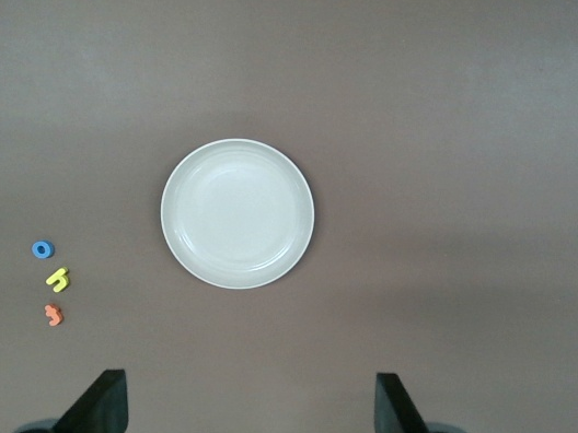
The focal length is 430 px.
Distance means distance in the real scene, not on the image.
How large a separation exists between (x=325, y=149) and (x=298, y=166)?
1.67 inches

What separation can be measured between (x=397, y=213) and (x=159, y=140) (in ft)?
1.089

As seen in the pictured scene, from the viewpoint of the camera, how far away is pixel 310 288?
1.942 ft

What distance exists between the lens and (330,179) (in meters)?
0.566

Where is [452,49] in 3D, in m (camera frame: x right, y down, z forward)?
(0.206, -0.210, 0.538)

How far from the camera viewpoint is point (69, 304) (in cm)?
59.5

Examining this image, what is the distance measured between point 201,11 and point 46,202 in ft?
1.073

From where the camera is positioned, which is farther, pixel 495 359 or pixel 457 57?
pixel 495 359

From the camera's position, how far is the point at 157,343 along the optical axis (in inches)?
23.86

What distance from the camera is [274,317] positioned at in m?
0.599

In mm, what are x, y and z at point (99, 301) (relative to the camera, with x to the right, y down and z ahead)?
(-271, 121, 595)

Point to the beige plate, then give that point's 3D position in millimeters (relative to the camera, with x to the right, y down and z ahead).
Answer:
[238, 212], at (-68, -5, 568)

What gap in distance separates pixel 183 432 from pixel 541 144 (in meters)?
0.653

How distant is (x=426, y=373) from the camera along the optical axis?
0.614 meters

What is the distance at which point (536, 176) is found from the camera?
0.566 meters

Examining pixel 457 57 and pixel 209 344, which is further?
pixel 209 344

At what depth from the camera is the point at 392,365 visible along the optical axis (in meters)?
0.611
